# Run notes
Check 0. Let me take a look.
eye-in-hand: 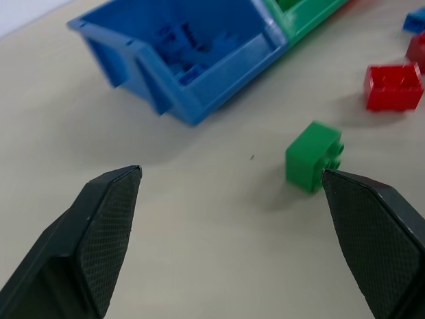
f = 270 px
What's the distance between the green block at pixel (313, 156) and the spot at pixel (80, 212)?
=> 132 millimeters
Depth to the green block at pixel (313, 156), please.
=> 159 millimeters
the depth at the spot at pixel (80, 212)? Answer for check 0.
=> 65 millimeters
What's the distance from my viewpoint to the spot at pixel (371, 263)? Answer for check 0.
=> 72 millimeters
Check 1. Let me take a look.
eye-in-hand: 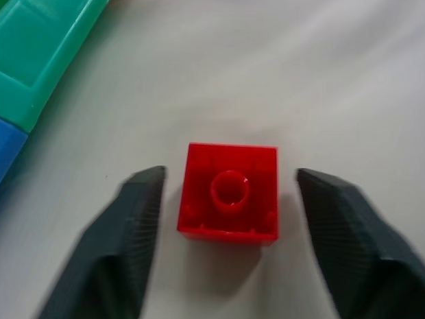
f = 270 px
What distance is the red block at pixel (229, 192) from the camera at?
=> 103 millimeters
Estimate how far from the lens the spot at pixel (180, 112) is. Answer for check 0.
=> 218 millimeters
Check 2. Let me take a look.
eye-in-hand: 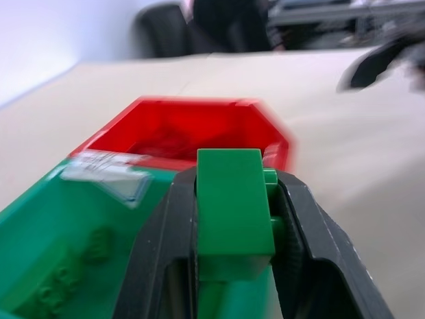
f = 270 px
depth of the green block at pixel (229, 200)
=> 73 millimeters
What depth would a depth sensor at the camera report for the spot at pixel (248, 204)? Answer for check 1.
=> 102 millimeters
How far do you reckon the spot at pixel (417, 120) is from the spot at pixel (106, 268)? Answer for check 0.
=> 220 millimeters
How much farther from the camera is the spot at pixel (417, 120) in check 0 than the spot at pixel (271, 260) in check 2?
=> 118 millimeters
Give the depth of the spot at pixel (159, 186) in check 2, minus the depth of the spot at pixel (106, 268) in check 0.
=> 126 millimeters
